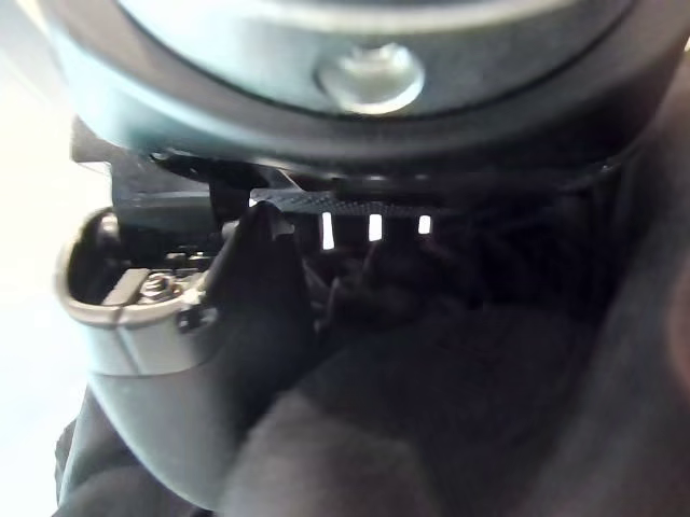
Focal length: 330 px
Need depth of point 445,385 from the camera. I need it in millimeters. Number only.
95
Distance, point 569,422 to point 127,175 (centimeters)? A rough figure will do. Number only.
12
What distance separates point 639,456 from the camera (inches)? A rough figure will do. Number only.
3
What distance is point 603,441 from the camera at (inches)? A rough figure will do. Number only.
3
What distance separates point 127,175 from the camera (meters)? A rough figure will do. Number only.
0.07
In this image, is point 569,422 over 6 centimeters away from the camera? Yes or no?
Yes
